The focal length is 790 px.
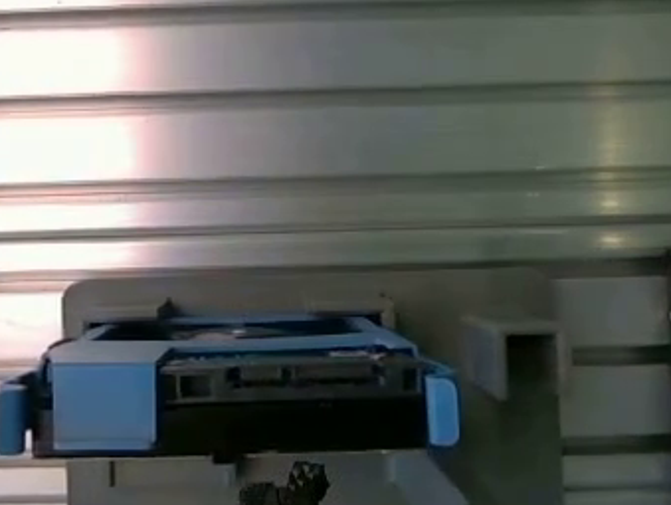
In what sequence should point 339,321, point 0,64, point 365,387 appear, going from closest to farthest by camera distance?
1. point 365,387
2. point 339,321
3. point 0,64

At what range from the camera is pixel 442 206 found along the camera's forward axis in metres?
0.360

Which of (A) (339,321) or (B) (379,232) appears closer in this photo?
(A) (339,321)

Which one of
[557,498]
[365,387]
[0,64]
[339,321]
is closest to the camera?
[365,387]

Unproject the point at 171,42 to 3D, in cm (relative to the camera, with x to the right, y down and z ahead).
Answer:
(-7.4, -9.5, 34.4)

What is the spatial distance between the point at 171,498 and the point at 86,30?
0.693 feet

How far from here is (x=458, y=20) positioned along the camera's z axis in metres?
0.358

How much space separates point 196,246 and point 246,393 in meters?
0.159

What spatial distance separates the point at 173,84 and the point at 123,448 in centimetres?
19.9

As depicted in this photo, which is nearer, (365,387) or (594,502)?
(365,387)

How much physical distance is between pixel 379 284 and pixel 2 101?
0.190m

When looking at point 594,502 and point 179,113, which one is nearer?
point 179,113

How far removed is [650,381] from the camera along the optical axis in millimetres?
372

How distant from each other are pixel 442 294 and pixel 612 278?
7.8 centimetres

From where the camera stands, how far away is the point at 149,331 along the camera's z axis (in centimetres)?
28.6

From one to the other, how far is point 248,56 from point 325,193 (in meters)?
0.071

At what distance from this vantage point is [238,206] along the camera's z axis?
0.350 m

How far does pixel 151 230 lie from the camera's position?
346mm

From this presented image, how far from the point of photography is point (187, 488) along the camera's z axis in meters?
0.338

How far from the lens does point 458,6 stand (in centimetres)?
35.8

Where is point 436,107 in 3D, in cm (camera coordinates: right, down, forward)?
(4.5, -6.5, 35.9)

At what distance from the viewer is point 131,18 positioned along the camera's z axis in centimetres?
34.2

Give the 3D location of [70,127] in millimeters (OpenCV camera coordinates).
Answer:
(-120, -56, 341)
